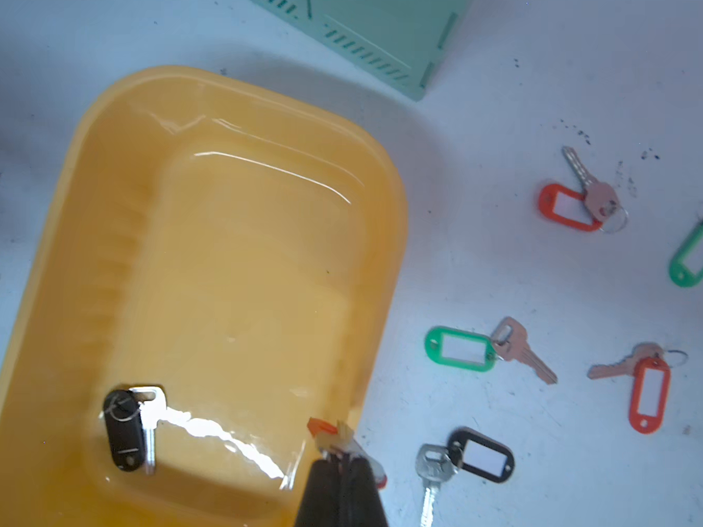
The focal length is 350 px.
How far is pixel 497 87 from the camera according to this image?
0.245 metres

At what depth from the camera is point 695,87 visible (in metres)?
0.253

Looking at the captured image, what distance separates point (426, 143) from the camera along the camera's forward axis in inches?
9.47

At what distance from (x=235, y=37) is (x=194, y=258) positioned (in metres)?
0.140

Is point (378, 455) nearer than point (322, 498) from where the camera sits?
No

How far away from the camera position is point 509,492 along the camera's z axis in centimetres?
23.1

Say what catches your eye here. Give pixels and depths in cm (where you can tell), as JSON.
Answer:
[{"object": "storage box", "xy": [243, 270], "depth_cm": 22.7}, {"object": "orange-tagged key", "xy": [324, 430]}]

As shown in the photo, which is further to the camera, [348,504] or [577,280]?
[577,280]

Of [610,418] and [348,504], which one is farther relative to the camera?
[610,418]

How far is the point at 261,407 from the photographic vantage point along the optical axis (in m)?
0.223

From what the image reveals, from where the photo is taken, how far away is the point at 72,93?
0.230 m

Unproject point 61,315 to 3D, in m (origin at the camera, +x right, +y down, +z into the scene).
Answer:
(-0.152, 0.026, 0.181)

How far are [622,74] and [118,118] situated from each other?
0.318 metres

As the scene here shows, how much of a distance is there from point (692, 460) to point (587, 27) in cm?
28.8

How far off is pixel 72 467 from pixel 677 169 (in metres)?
0.435

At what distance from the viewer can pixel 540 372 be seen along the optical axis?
0.233 m

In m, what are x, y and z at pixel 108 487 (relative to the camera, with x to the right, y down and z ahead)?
(-0.153, 0.131, 0.212)

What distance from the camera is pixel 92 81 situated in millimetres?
231
